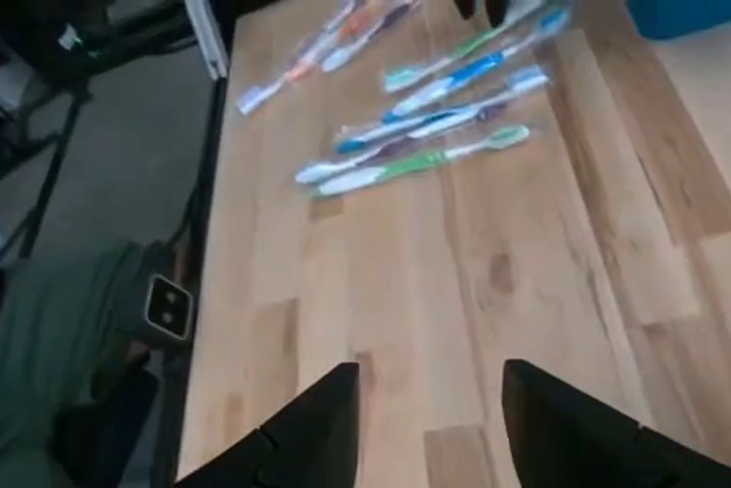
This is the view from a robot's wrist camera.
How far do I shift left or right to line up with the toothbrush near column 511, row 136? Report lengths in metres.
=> 0.085m to the right.
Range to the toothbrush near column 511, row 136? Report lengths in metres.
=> About 0.412m.
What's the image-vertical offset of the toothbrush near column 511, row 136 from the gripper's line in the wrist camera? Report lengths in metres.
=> 0.025m up.
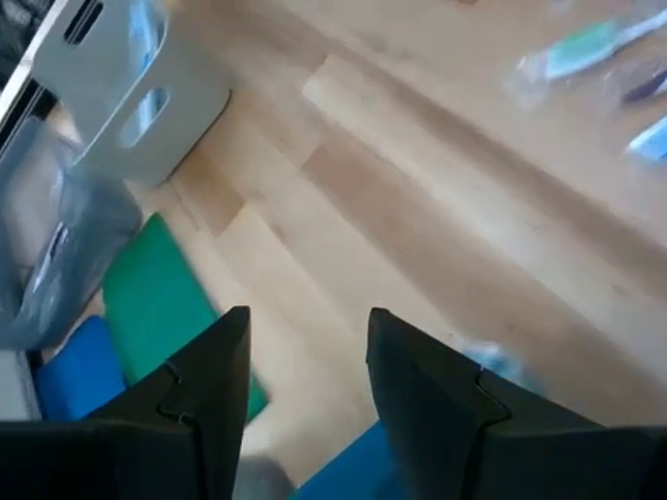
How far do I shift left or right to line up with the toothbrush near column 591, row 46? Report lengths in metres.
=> 0.150m to the right.
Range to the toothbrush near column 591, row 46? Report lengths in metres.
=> About 0.228m.
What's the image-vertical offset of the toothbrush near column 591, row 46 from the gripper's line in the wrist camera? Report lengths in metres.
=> 0.078m up.
